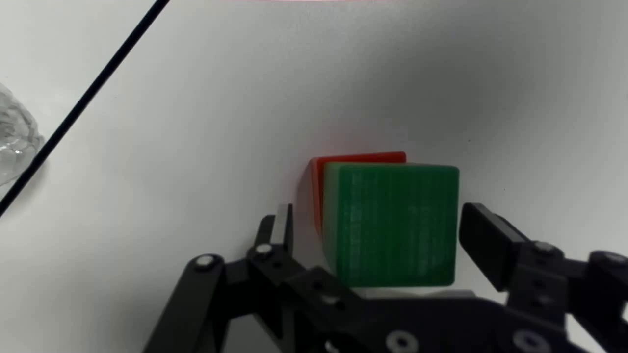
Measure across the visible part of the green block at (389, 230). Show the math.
Real size ≈ 5.1 cm
Edges: (388, 285), (391, 164)
Size in the image = sqrt((391 - 388)^2 + (285 - 164)^2) = 121 px
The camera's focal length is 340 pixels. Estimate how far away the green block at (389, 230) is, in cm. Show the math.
Distance = focal length * real size / size in the image = 340 * 5.1 / 121 = 14.3 cm
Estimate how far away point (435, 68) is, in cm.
23.1
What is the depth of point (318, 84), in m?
0.226
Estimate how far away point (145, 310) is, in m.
0.229
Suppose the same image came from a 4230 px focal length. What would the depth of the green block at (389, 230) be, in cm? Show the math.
Distance = focal length * real size / size in the image = 4230 * 5.1 / 121 = 178.3 cm
